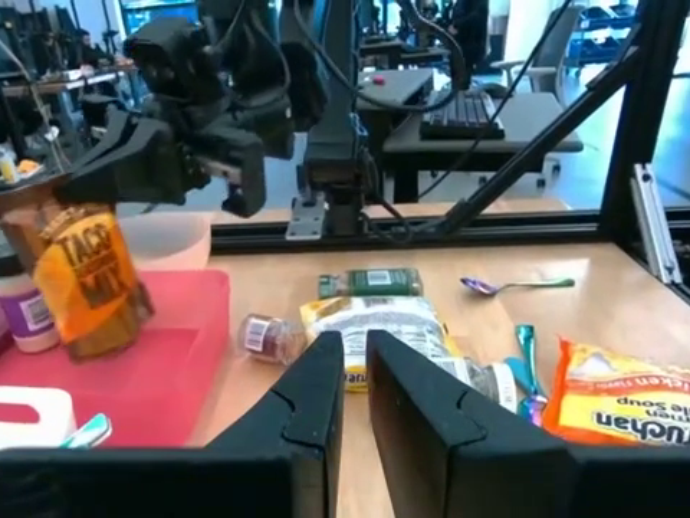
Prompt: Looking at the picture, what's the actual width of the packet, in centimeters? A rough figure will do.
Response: Width-wise, the packet comes in at 6 centimetres.

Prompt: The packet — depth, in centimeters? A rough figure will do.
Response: The packet is at a depth of 31 centimetres.

